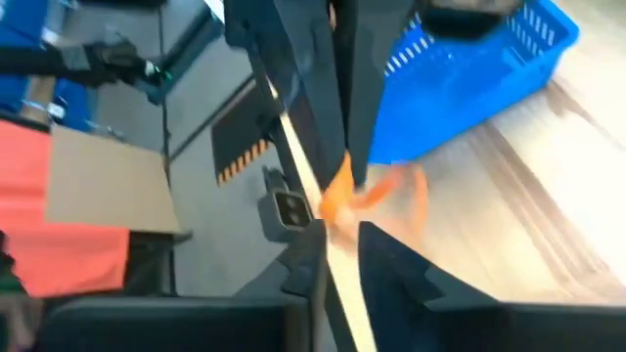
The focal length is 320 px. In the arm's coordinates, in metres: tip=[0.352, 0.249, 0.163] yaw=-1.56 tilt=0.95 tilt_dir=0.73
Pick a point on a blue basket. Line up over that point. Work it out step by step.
Blue basket: at (457, 81)
Where the gripper would land: (486, 255)
Gap right in the picture: about -0.001 m
Gap up in the picture: about 0.145 m
Picture right, in the arm's axes = (cos(yaw), sin(yaw)) = (cos(-1.56), sin(-1.56)) = (0.011, -1.000)
Picture up, in the arm's axes = (-sin(yaw), cos(yaw)) = (1.000, 0.011)
Move = gap right * picture right + gap up * picture up = -0.001 * (0.011, -1.000) + 0.145 * (1.000, 0.011) = (0.145, 0.003) m
New position = tip + move = (0.352, 0.249) + (0.145, 0.003) = (0.497, 0.252) m
Length of the move = sqrt(0.145^2 + 0.003^2) = 0.145 m
Lined up to begin with (within 0.02 m)? 0.145 >= 0.02, so no
